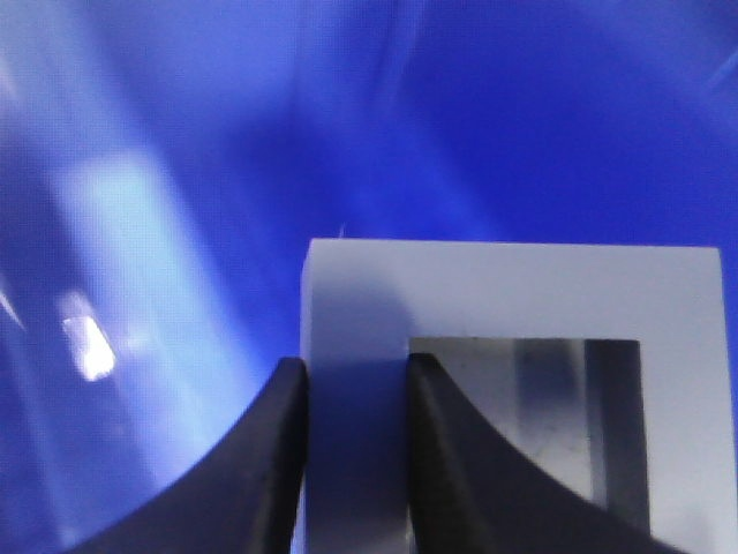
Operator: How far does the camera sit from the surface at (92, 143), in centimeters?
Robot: 32 cm.
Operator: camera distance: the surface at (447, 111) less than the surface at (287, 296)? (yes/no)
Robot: No.
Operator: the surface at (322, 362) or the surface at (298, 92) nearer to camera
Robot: The surface at (322, 362).
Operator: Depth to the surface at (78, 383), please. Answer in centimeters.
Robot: 27 cm.
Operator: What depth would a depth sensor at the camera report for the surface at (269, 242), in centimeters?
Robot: 32 cm.
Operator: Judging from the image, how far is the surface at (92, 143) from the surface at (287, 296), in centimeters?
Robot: 14 cm.
